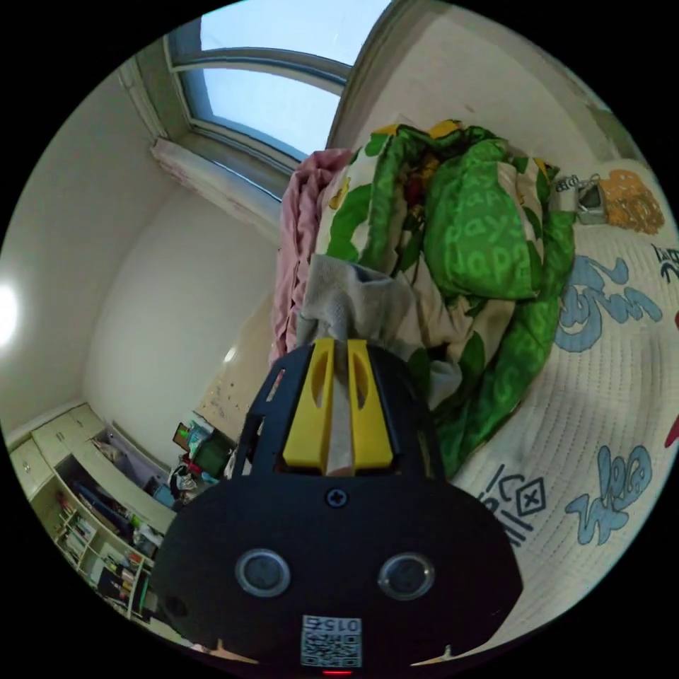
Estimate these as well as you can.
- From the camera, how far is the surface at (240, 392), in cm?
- Somewhere near 280.1cm.
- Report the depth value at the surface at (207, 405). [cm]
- Looks like 274.6cm.
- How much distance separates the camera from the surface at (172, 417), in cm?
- The surface at (172, 417) sits about 263.2cm away.
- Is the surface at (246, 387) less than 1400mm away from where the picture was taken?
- No
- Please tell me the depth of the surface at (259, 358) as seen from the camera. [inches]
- That's 111.6in.
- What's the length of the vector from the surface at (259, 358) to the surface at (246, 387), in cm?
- Roughly 50.5cm in a straight line.
